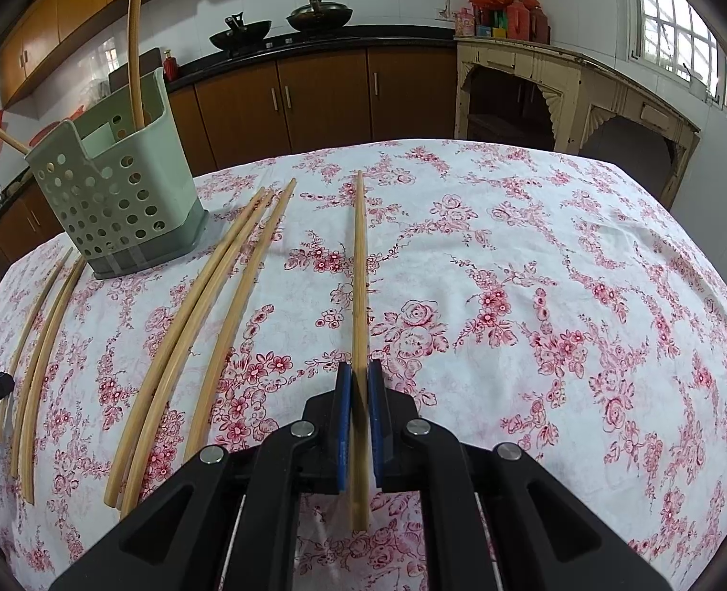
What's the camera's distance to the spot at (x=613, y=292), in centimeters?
Somewhere near 15.6cm.

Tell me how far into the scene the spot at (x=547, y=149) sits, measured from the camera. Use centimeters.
Maybe 89.5cm.

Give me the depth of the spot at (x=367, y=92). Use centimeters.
Roughly 107.9cm.

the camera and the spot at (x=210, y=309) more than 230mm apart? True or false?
False.

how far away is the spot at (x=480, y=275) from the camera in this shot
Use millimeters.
Somewhere near 170mm.

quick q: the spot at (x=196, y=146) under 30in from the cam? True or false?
False.

